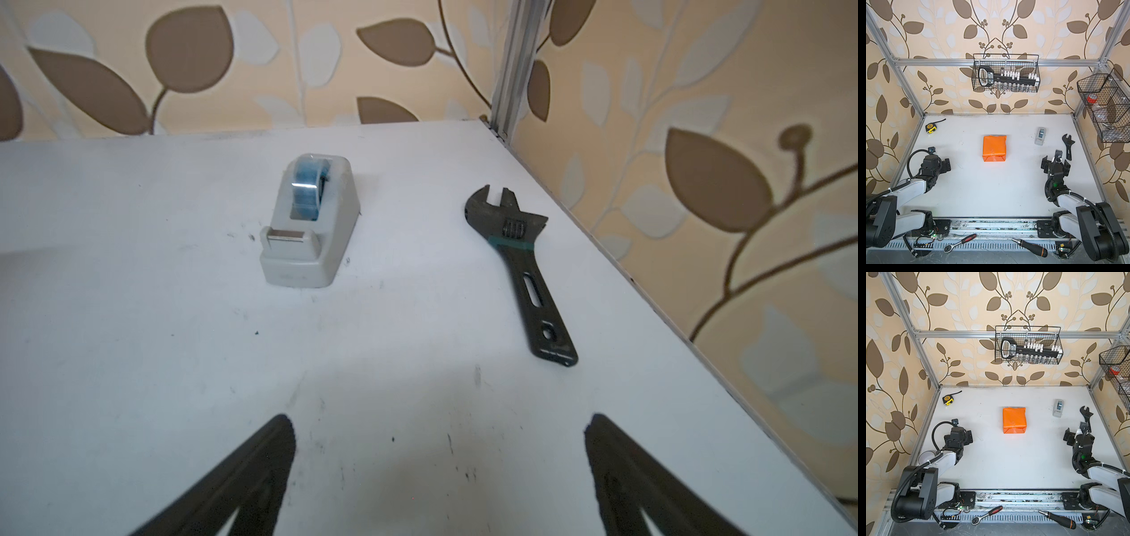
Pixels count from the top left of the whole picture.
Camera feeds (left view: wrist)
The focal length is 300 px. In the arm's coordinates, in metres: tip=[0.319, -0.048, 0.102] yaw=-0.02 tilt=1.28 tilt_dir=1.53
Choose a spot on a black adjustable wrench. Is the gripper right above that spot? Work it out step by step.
Black adjustable wrench: pixel (525, 263)
Spot straight below the gripper: (423, 503)
Offset right in the image ≈ 0.089 m
Offset up in the image ≈ 0.174 m
Image right, in the arm's axes = (cos(yaw), sin(yaw)) = (cos(-0.02), sin(-0.02)) = (1.000, -0.020)
Image up, in the arm's axes = (-sin(yaw), cos(yaw)) = (0.020, 1.000)
Move = offset right × image right + offset up × image up = 0.089 × (1.000, -0.020) + 0.174 × (0.020, 1.000) = (0.092, 0.172) m
Target = tip + move = (0.319, -0.048) + (0.092, 0.172) = (0.411, 0.124) m
Length of the move = √(0.092² + 0.172²) = 0.195 m
Lined up (within 0.02 m)? 0.195 ≥ 0.02, so no
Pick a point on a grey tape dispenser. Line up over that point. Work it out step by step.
Grey tape dispenser: pixel (309, 222)
Spot straight below the gripper: (423, 503)
Offset right in the image ≈ -0.105 m
Offset up in the image ≈ 0.169 m
Image right, in the arm's axes = (cos(yaw), sin(yaw)) = (cos(-0.02), sin(-0.02)) = (1.000, -0.020)
Image up, in the arm's axes = (-sin(yaw), cos(yaw)) = (0.020, 1.000)
Move = offset right × image right + offset up × image up = -0.105 × (1.000, -0.020) + 0.169 × (0.020, 1.000) = (-0.102, 0.171) m
Target = tip + move = (0.319, -0.048) + (-0.102, 0.171) = (0.217, 0.123) m
Length of the move = √((-0.102)² + 0.171²) = 0.199 m
Already lined up (within 0.02 m)? 0.199 ≥ 0.02, so no
